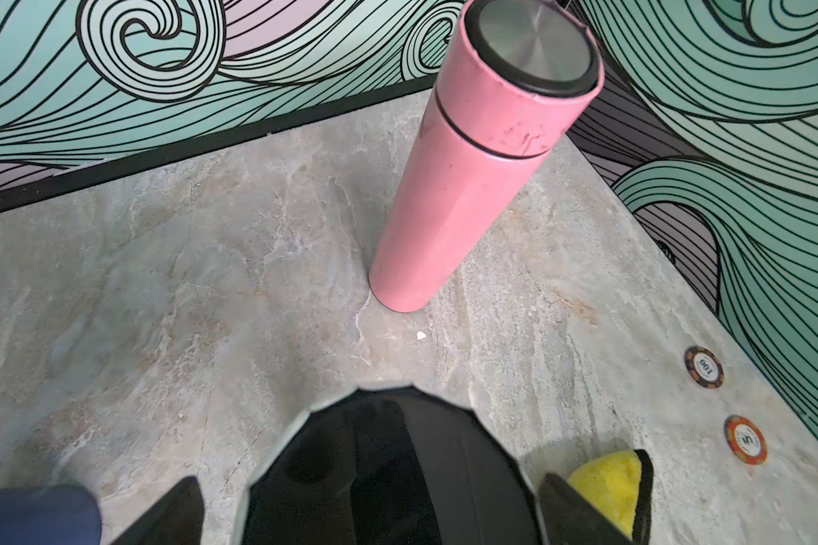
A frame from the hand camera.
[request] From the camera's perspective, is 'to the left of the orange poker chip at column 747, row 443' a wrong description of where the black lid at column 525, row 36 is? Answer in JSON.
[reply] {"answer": "no"}
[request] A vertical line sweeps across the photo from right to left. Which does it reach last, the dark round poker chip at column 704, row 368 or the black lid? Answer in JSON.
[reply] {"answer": "the black lid"}
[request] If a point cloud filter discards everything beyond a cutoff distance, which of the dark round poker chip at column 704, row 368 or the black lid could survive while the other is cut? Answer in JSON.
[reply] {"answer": "the black lid"}
